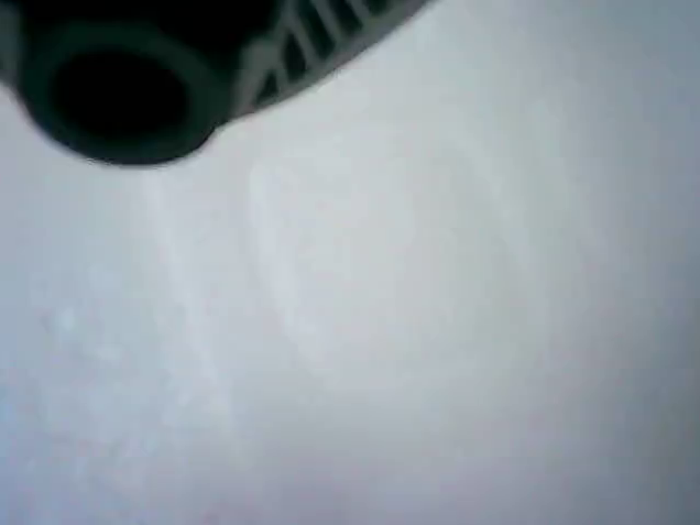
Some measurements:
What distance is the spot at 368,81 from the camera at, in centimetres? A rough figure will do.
19 centimetres
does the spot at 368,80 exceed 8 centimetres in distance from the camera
yes
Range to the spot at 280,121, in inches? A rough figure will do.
8 inches
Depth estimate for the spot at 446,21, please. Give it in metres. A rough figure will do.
0.18 metres
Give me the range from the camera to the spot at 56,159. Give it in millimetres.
209 millimetres
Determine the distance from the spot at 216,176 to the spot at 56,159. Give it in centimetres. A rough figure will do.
7 centimetres
